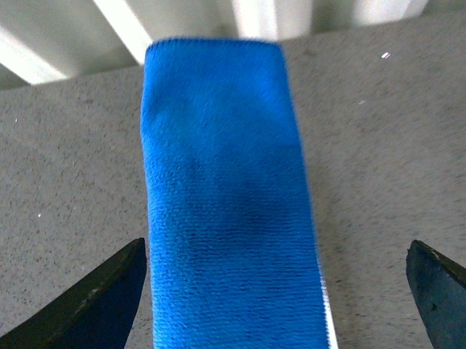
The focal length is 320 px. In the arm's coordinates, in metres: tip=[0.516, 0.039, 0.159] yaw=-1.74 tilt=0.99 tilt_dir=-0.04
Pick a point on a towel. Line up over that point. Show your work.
Towel: pixel (229, 213)
Going straight down, the gripper lands at: (283, 286)
Error right in the image ≈ -0.026 m
Error up in the image ≈ 0.036 m
Image right, in the arm's axes = (cos(yaw), sin(yaw)) = (cos(-1.74), sin(-1.74)) = (-0.168, -0.986)
Image up, in the arm's axes = (-sin(yaw), cos(yaw)) = (0.986, -0.168)
Move = error right × image right + error up × image up = -0.026 × (-0.168, -0.986) + 0.036 × (0.986, -0.168) = (0.040, 0.020) m
Goal = tip + move = (0.516, 0.039) + (0.040, 0.020) = (0.556, 0.059) m
Distance to move = √(0.040² + 0.020²) = 0.045 m
Already lined up (within 0.02 m)? 0.045 ≥ 0.02, so no
